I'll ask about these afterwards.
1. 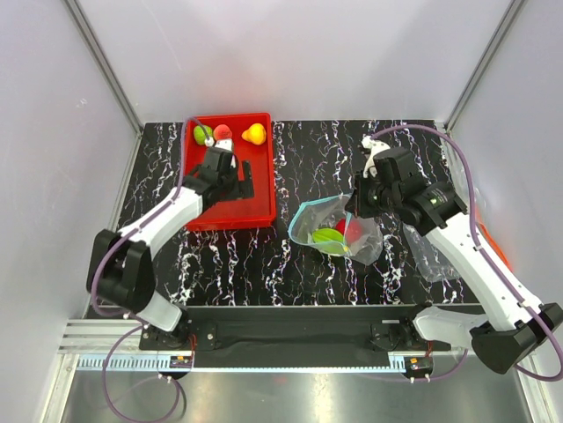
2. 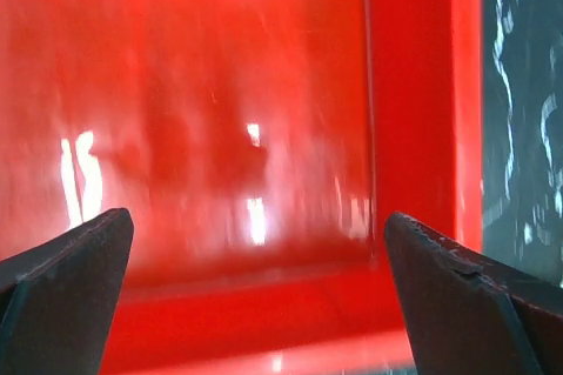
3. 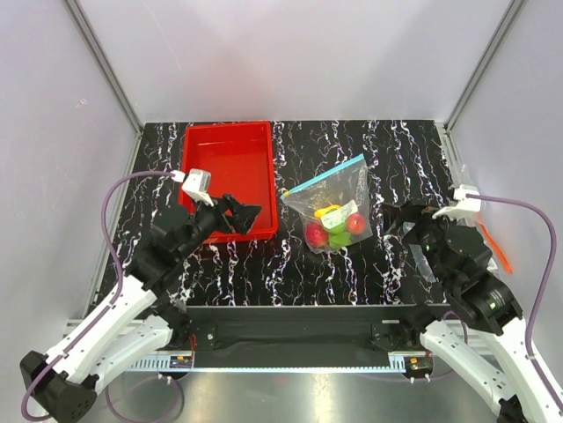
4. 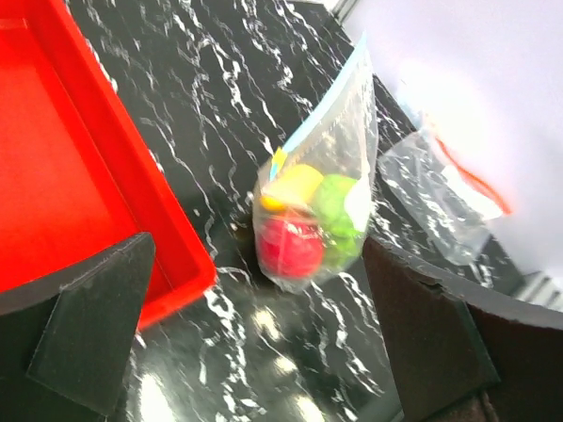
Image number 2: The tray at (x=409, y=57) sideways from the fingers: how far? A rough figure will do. 73 millimetres right
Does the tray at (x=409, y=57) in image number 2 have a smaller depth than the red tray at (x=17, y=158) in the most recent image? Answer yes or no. yes
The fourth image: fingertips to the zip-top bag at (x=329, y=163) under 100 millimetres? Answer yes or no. no
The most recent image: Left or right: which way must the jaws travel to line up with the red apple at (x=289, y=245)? right
